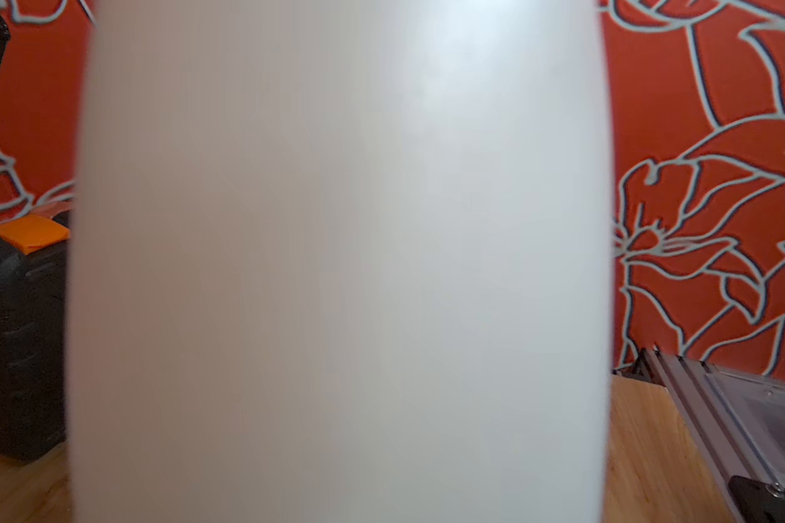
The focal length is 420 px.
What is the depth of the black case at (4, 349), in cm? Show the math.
True size ~ 18.3 cm
Opposite edges: (2, 456), (8, 221)
Size in pixels = sqrt((8 - 2)**2 + (456 - 221)**2) = 235 px
Distance = focal length * true size / size in pixels = 420 * 18.3 / 235 = 32.7 cm
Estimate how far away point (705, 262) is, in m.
0.559
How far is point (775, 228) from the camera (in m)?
0.523
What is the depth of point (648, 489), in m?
0.398
